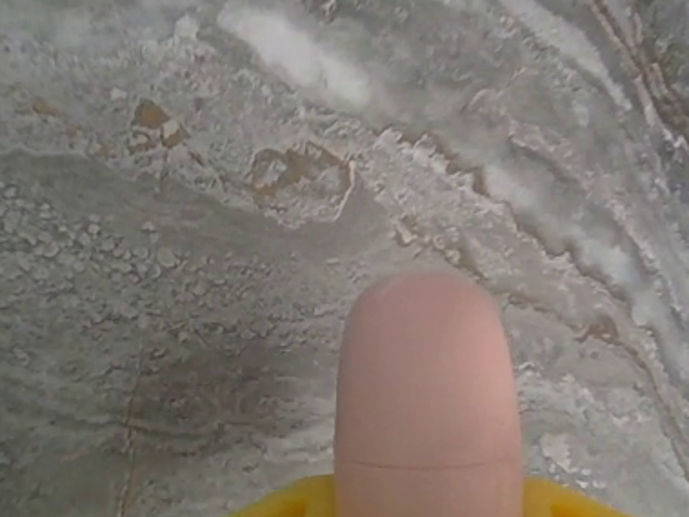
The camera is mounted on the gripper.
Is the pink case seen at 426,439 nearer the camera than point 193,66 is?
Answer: yes
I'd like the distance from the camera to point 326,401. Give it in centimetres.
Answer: 13.5cm
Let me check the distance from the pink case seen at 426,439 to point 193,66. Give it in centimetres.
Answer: 9.0cm
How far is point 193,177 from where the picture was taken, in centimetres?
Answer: 12.9cm
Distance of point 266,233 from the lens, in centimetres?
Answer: 13.4cm
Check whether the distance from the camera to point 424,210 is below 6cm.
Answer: no
